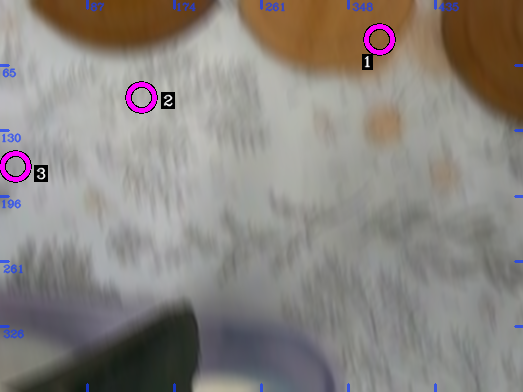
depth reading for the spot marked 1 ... 371mm
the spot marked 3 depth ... 394mm
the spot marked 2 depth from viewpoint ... 391mm
